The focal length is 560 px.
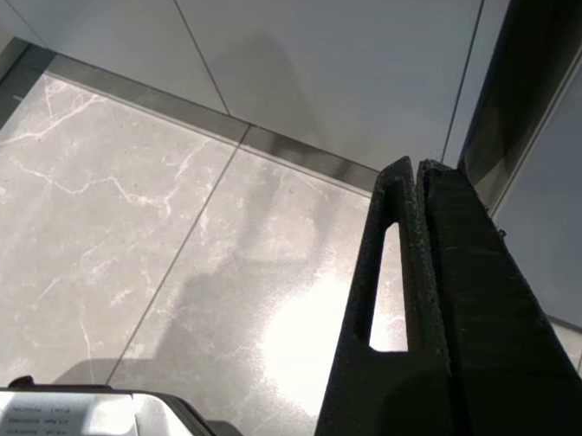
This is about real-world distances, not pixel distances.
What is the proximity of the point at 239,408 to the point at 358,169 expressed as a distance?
403mm

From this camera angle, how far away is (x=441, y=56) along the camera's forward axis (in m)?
0.481

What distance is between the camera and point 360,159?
2.510 feet

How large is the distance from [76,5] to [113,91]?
281 mm

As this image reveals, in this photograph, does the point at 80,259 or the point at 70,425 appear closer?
the point at 70,425

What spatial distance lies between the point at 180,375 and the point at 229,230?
0.224 metres

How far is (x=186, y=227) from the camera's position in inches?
35.85

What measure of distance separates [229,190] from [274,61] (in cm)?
33.1

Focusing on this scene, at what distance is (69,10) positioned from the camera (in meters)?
0.757

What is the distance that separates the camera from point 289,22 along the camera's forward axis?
0.541 metres

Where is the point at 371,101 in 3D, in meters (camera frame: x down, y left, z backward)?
(-0.128, -0.090, -0.605)

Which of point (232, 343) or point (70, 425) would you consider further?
point (232, 343)

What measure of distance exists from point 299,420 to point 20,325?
1.423ft

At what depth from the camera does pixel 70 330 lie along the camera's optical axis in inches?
34.70

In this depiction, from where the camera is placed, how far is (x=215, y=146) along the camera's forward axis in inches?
37.46

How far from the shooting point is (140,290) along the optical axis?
88.8cm

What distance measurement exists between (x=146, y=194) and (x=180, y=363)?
273 millimetres

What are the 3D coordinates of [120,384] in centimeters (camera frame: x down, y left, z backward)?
(23.8, 23.8, -84.9)

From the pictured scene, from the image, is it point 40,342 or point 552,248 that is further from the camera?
point 40,342

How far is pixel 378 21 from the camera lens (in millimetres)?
471

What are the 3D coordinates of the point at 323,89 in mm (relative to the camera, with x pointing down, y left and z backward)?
(-147, -38, -634)
